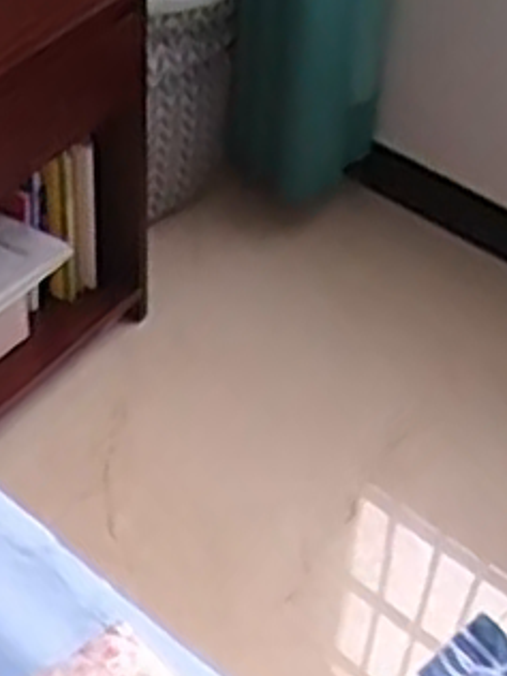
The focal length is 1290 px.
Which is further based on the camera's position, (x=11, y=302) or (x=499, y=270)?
(x=499, y=270)

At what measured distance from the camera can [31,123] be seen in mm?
1763

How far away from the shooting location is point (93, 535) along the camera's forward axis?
69.13 inches

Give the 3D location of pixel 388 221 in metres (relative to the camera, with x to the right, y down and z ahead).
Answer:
(0.209, -0.180, 2.107)

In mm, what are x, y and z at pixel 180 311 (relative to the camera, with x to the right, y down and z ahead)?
(-115, -41, 2049)

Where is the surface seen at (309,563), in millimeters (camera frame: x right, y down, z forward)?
(79, 315, 1800)

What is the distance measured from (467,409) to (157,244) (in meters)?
0.577

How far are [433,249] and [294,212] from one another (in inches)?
8.96

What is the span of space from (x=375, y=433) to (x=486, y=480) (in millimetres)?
196

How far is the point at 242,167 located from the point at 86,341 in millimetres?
396

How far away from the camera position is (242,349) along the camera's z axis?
6.734 feet

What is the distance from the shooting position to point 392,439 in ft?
6.586

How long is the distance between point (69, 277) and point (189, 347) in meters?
0.244

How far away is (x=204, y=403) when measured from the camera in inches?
79.44

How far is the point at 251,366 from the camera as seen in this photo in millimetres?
2050

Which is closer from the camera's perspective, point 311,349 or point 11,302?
point 11,302

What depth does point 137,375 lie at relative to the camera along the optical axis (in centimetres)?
189.9

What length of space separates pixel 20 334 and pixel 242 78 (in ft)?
1.745

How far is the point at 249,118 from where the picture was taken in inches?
82.23

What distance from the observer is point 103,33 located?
1.712 metres
